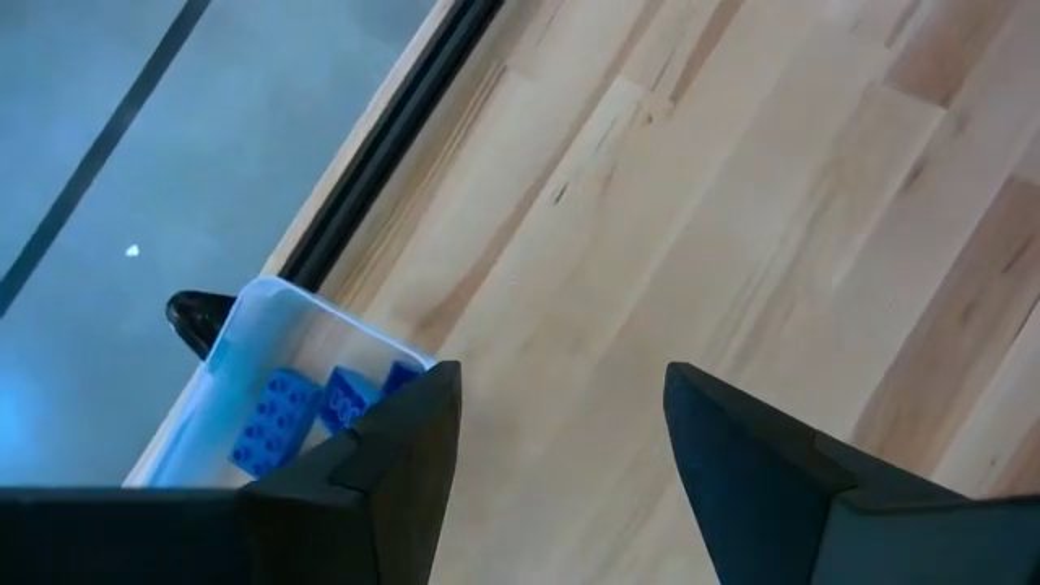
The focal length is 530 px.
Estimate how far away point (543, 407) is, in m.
0.320
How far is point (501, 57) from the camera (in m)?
0.355
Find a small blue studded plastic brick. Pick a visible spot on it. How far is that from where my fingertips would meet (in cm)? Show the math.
Where the fingertips would meet: at (572, 390), depth ≈ 11.0 cm
Small blue studded plastic brick: at (268, 444), depth ≈ 32.1 cm
Ahead = object depth - fingertip depth = 32.1 - 11.0 = 21.1 cm
Right of the fingertips ≈ -16.6 cm
Down from the fingertips ≈ 7.1 cm
Distance = √(ahead² + right² + down²) = √(21.1² + (-16.6)² + 7.1²) = 27.8 cm
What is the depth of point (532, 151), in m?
0.342
